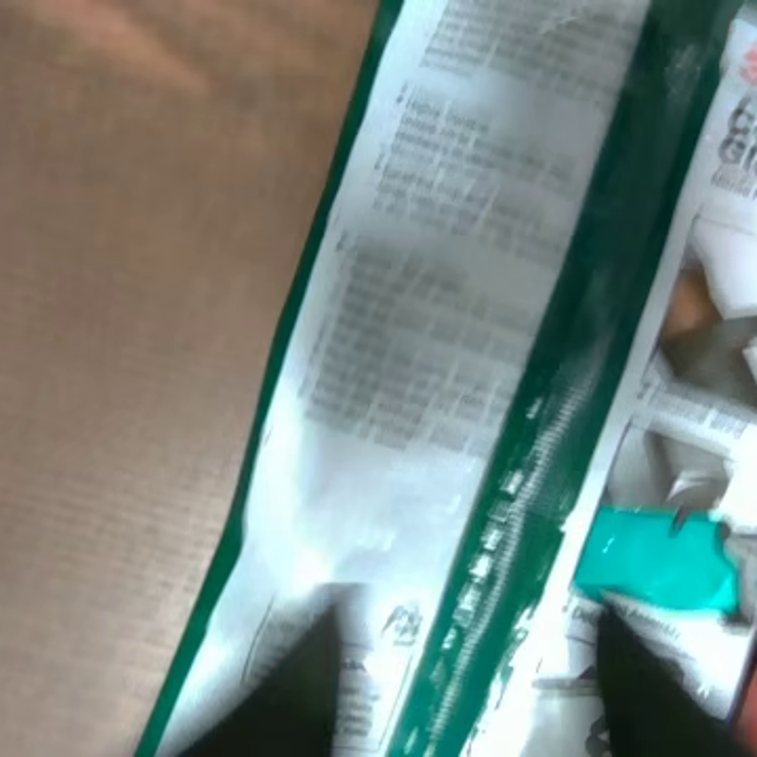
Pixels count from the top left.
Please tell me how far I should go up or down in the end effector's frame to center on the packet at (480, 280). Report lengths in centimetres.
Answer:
2.7cm up.
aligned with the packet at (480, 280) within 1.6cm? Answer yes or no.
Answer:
No.
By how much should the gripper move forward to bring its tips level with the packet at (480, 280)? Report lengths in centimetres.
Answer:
6.8cm.
